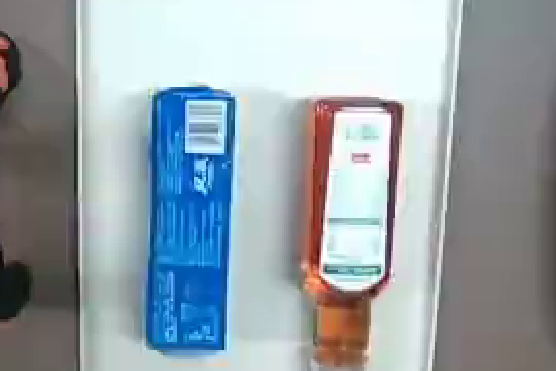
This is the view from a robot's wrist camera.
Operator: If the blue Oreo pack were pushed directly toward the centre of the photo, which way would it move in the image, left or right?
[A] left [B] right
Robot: B
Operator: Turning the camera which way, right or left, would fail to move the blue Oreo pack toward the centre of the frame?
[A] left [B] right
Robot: B
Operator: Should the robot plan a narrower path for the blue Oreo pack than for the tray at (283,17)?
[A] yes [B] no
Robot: A
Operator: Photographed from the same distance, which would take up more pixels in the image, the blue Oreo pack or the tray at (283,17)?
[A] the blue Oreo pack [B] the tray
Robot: B
